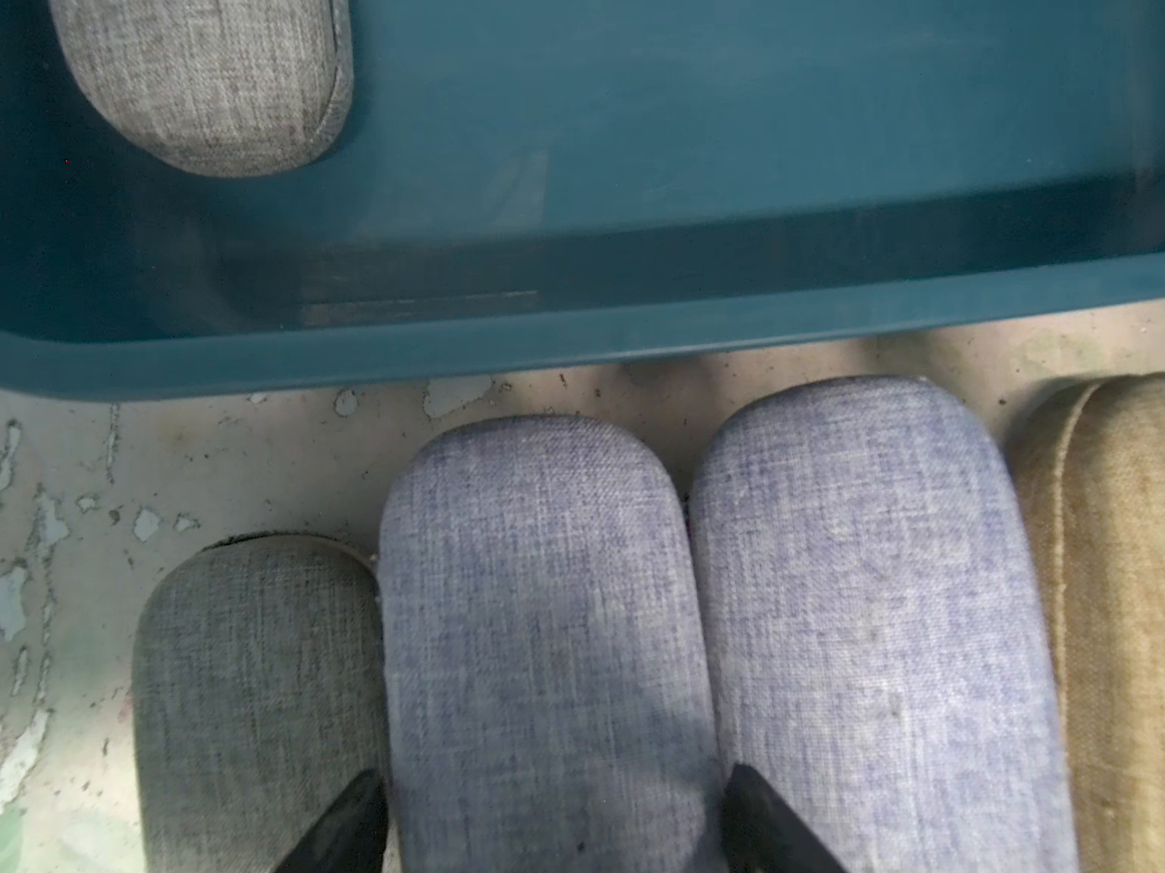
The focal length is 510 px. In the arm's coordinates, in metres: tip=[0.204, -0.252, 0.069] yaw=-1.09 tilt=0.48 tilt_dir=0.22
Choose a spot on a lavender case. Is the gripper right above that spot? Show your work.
Lavender case: pixel (544, 630)
Where the gripper would land: (555, 768)
Gap right in the image ≈ -0.003 m
Gap up in the image ≈ 0.026 m
Image right, in the arm's axes = (cos(yaw), sin(yaw)) = (cos(-1.09), sin(-1.09)) = (0.462, -0.887)
Image up, in the arm's axes = (-sin(yaw), cos(yaw)) = (0.887, 0.462)
Move = gap right × image right + gap up × image up = -0.003 × (0.462, -0.887) + 0.026 × (0.887, 0.462) = (0.022, 0.015) m
Goal = tip + move = (0.204, -0.252) + (0.022, 0.015) = (0.226, -0.237) m
Distance to move = √(0.022² + 0.015²) = 0.027 m
Lined up (within 0.02 m)? 0.027 ≥ 0.02, so no
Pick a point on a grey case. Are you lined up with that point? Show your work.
Grey case: pixel (260, 668)
Where the gripper would land: (555, 768)
Gap right in the image ≈ -0.063 m
Gap up in the image ≈ 0.011 m
Image right, in the arm's axes = (cos(yaw), sin(yaw)) = (cos(-1.09), sin(-1.09)) = (0.462, -0.887)
Image up, in the arm's axes = (-sin(yaw), cos(yaw)) = (0.887, 0.462)
Move = gap right × image right + gap up × image up = -0.063 × (0.462, -0.887) + 0.011 × (0.887, 0.462) = (-0.019, 0.061) m
Goal = tip + move = (0.204, -0.252) + (-0.019, 0.061) = (0.185, -0.191) m
Distance to move = √((-0.019)² + 0.061²) = 0.064 m
Lined up (within 0.02 m)? 0.064 ≥ 0.02, so no
